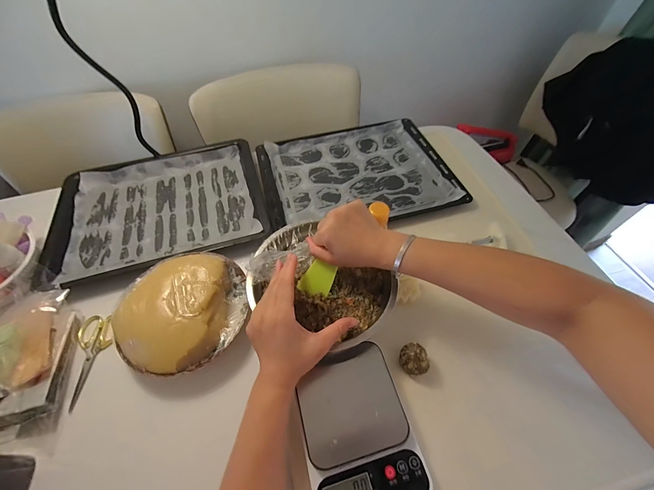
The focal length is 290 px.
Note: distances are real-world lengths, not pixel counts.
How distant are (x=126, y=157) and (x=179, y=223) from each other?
0.45 m

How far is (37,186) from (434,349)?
100.1 cm

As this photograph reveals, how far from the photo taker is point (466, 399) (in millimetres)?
392

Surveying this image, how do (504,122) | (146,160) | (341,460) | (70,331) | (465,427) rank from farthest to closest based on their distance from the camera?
(504,122), (146,160), (70,331), (465,427), (341,460)

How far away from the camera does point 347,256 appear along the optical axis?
0.38m

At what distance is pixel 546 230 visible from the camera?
538mm

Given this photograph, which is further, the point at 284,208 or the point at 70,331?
the point at 284,208

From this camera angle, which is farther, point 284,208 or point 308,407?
point 284,208

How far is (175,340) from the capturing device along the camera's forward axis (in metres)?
0.39

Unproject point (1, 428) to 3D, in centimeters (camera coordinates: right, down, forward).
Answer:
(-41.9, 23.7, 37.0)

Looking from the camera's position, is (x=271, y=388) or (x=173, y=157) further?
(x=173, y=157)

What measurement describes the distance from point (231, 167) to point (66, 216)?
327 mm

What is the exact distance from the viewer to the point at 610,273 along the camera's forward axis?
1.21m

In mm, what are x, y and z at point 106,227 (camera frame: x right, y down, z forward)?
(-430, -35, 560)

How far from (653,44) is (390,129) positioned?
72.7cm

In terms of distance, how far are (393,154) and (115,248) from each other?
1.993ft

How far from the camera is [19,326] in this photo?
0.40 metres

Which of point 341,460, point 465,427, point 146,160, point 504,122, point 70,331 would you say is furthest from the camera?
point 504,122

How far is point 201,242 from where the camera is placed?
538mm

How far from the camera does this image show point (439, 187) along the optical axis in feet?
1.99

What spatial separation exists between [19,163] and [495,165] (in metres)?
1.13

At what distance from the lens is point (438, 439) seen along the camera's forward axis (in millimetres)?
361

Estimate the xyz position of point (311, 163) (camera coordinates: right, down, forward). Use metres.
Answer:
(-0.036, -0.189, 0.666)
